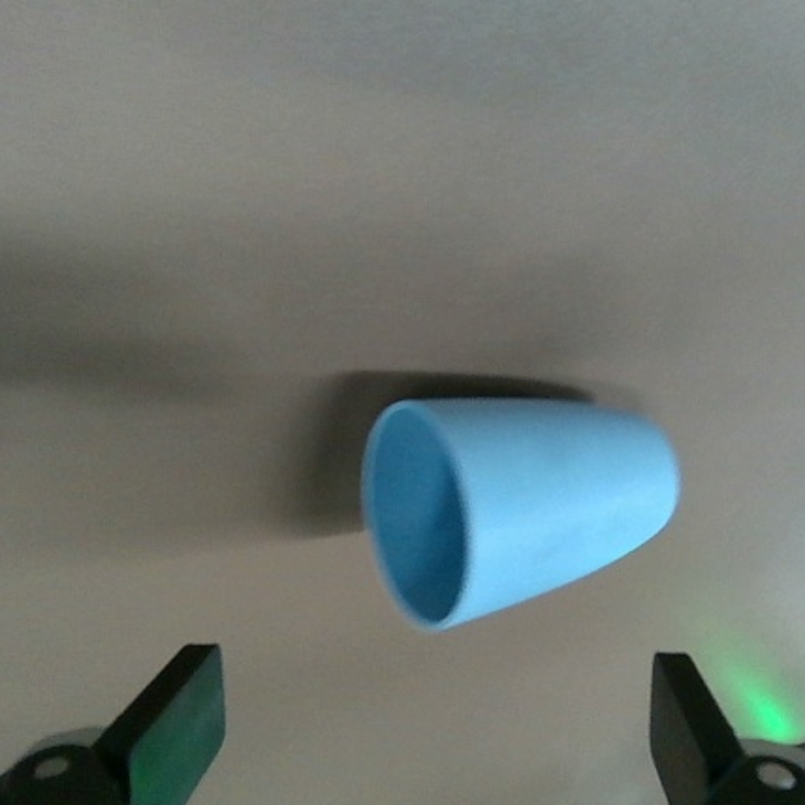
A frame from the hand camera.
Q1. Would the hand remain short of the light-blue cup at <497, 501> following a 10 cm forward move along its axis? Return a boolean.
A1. false

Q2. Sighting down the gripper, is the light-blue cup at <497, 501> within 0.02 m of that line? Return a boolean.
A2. false

